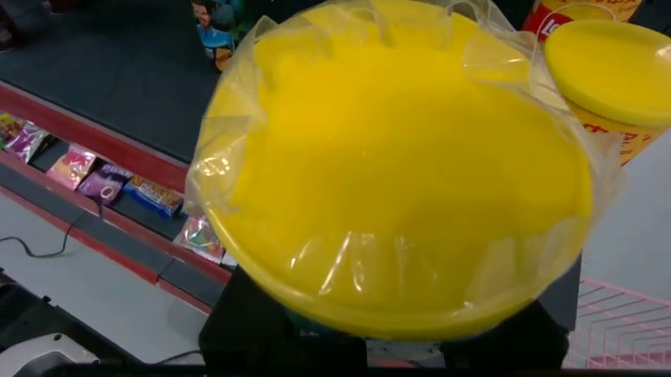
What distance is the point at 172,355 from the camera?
111.1 cm

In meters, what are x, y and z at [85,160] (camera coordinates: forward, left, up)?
(0.895, 0.647, 0.076)

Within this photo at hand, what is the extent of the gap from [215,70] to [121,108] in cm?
13.1

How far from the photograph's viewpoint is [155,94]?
1.498 feet

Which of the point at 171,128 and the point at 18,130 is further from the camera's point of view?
the point at 18,130

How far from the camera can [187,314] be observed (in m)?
1.164

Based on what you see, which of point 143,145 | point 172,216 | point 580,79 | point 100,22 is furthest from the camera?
point 172,216

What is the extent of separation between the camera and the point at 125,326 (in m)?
1.164

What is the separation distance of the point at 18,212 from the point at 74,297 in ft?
1.629

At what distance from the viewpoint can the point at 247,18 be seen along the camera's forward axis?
0.423 meters

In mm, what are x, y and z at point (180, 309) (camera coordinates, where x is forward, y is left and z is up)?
(1175, 522, -410)

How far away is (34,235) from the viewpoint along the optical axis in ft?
4.416

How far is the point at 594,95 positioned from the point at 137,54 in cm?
56.7

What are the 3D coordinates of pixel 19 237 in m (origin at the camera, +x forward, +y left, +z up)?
(1.347, 1.229, -0.185)

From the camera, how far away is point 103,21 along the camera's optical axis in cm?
56.4

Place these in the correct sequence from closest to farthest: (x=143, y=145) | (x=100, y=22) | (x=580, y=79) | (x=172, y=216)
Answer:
(x=580, y=79) → (x=143, y=145) → (x=100, y=22) → (x=172, y=216)

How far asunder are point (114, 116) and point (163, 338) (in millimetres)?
958

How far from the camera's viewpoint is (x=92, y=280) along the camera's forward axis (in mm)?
1248

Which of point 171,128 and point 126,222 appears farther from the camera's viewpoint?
point 126,222

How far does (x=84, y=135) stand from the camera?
17.26 inches

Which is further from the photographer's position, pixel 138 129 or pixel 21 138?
pixel 21 138

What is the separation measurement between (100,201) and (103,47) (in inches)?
18.13

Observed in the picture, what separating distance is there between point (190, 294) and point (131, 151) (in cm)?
84.8
